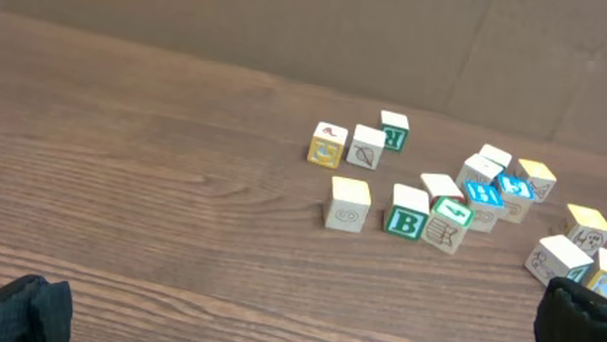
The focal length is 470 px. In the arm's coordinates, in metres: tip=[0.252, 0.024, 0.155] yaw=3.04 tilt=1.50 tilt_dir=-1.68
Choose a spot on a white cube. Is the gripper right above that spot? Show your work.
White cube: at (559, 260)
Spot straight below the gripper: below the picture
Offset right in the picture: about 0.245 m
Offset up in the picture: about 0.201 m
Picture right, in the arm's axes = (cos(yaw), sin(yaw)) = (cos(3.04), sin(3.04)) = (-0.995, 0.101)
Picture up, in the arm's axes = (-sin(yaw), cos(yaw)) = (-0.101, -0.995)
Move = offset right * picture right + offset up * picture up = 0.245 * (-0.995, 0.101) + 0.201 * (-0.101, -0.995) = (-0.264, -0.175) m
Target = tip + move = (0.252, 0.024) + (-0.264, -0.175) = (-0.012, -0.151) m
Distance to move = sqrt((-0.264)^2 + (-0.175)^2) = 0.317 m
Lined up (within 0.02 m)? 0.317 >= 0.02, so no
